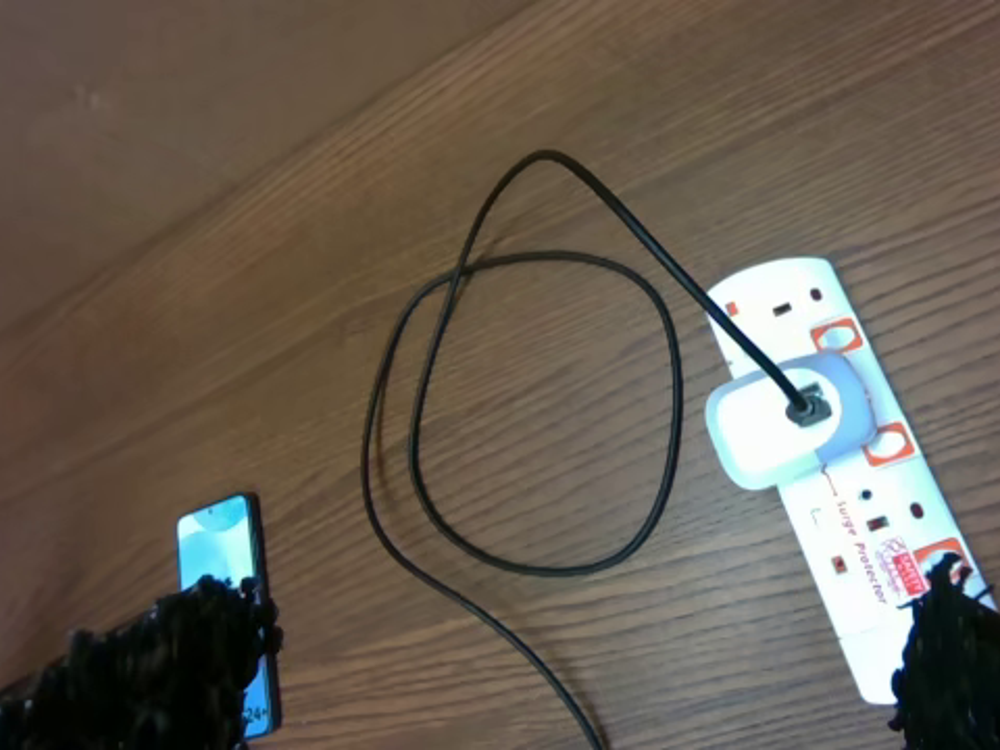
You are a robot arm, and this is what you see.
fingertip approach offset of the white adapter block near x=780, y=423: 0.18 metres
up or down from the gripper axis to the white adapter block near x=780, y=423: down
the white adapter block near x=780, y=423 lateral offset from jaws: 0.08 metres to the right
